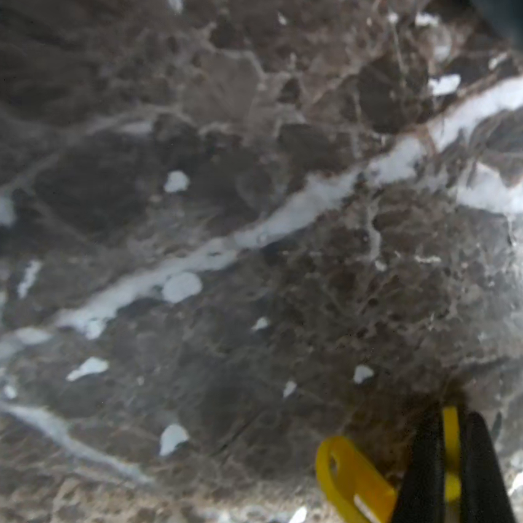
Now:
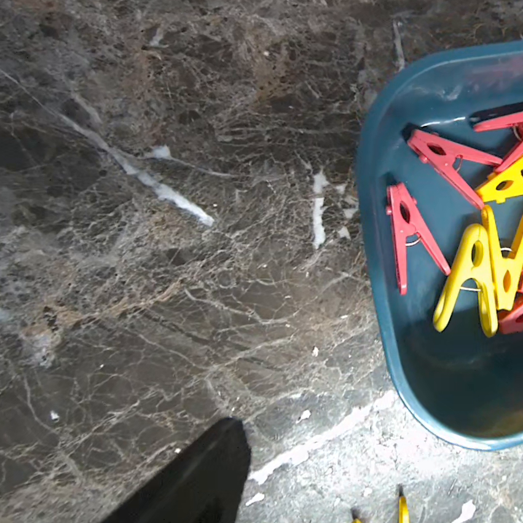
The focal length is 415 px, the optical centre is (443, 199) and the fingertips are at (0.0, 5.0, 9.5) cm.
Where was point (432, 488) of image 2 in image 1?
[522, 377]
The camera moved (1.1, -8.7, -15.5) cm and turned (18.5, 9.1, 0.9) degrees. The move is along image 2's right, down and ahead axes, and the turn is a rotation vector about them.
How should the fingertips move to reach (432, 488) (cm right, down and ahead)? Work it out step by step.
Same point in image 1: (522, 377)
Lens distortion: small, but non-square pixels can throw off triangulation
Estimated depth ≈ 23.7 cm
Right of the camera ≈ -0.6 cm
Down from the camera ≈ 15.5 cm
Offset = (right, down, depth) - fingertips = (-0.6, 15.5, 23.7) - (0.0, 5.0, 9.5) = (-0.6, 10.5, 14.2) cm
Between the fingers? no
